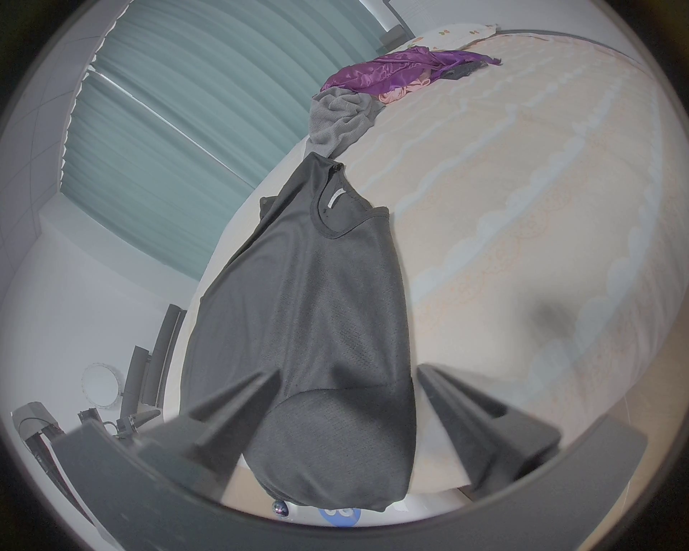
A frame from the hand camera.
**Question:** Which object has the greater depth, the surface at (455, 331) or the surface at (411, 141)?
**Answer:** The surface at (411, 141).

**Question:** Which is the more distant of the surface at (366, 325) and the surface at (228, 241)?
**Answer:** The surface at (228, 241).

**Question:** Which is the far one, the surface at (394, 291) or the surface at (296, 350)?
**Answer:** The surface at (296, 350).

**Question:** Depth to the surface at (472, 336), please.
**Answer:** 3.2 inches.

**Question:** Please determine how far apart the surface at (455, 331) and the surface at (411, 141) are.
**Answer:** 9.0 inches.

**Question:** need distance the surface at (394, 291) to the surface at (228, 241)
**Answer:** 33.0 inches.

